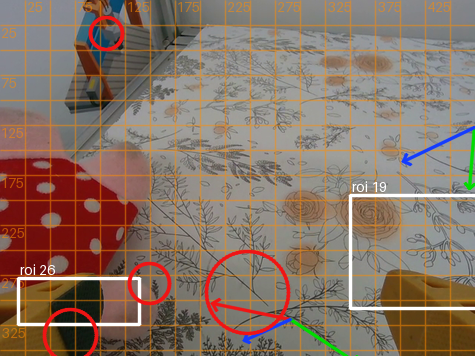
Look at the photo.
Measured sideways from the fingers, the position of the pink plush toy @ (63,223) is 0.08 m to the left.
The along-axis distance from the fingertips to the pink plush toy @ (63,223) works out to 0.04 m.
